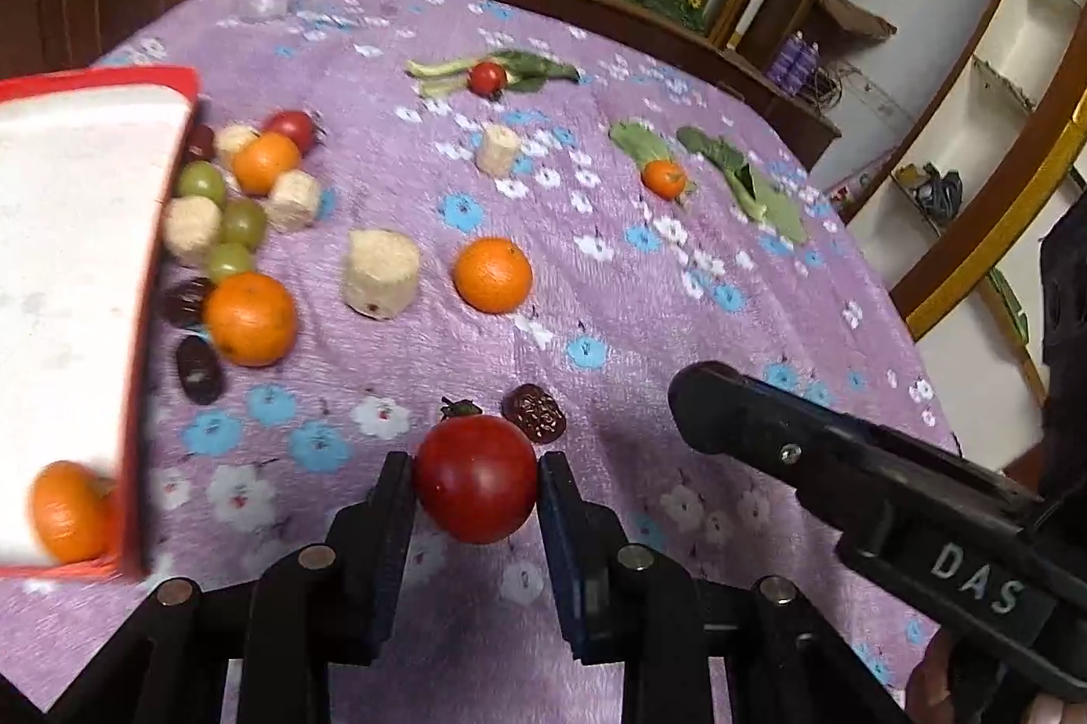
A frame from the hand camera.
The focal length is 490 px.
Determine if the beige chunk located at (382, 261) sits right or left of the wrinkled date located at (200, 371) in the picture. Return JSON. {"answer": "right"}
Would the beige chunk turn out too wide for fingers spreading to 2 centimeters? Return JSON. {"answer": true}
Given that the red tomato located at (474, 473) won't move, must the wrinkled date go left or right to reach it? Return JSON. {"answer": "right"}
